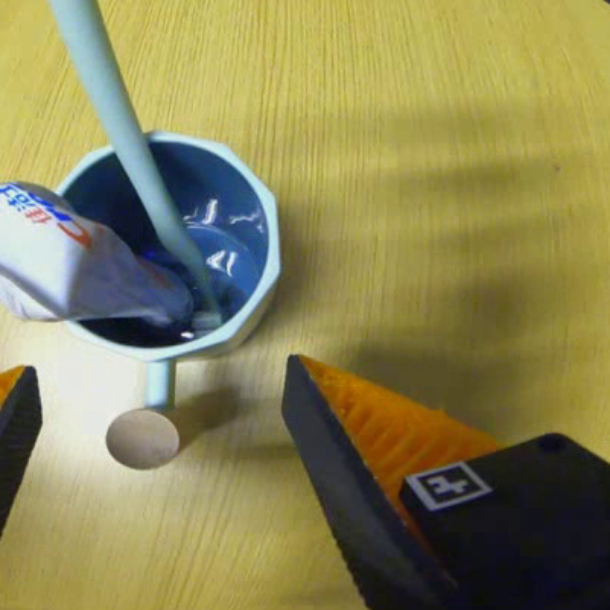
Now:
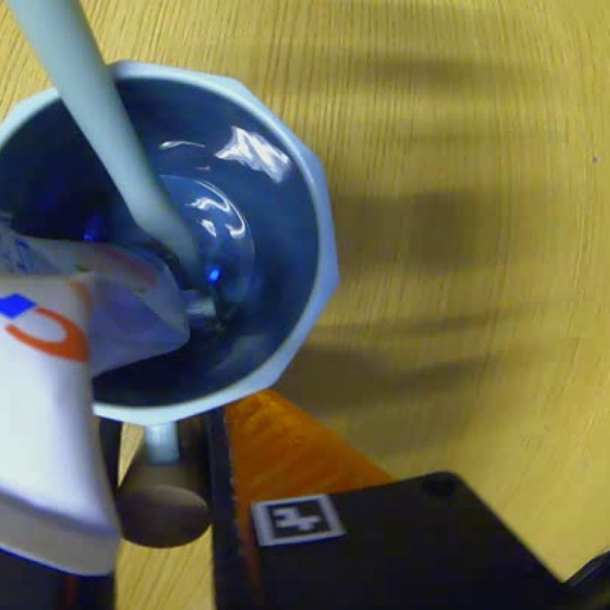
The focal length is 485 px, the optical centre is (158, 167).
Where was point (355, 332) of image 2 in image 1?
[345, 333]
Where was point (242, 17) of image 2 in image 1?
[237, 94]
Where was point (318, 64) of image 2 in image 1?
[299, 124]
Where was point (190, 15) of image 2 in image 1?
[196, 96]
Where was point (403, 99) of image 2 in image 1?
[371, 144]
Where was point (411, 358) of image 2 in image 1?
[399, 354]
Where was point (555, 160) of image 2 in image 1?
[519, 176]
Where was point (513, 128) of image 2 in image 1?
[474, 155]
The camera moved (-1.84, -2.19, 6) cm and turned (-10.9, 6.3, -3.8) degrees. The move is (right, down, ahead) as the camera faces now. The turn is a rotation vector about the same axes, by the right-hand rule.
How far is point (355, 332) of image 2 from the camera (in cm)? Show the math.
Match in image 1: (345, 333)
Lens distortion: too large to triangulate
Estimated depth ~ 17.8 cm
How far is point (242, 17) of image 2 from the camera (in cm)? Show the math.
Match in image 1: (237, 94)
Lens distortion: too large to triangulate
Estimated depth ~ 21.8 cm
